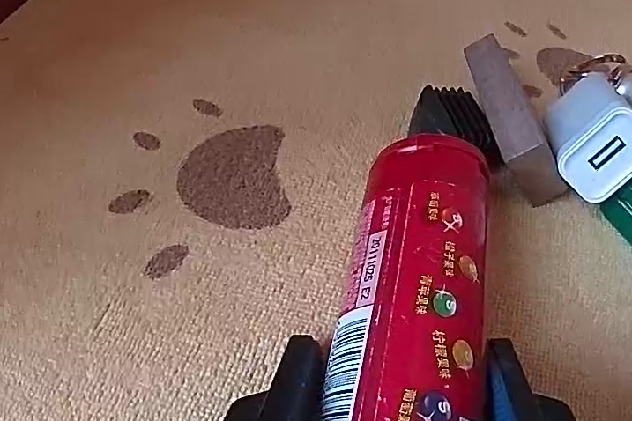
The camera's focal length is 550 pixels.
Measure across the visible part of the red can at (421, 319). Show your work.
Physical size ≈ 3.0 cm
Endpoints: (342, 310), (482, 326)
Apparent size = √((482 - 342)² + (326 - 310)²) = 141 px
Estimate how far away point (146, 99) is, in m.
0.18
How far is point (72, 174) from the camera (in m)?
0.15
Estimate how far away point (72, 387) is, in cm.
11.1
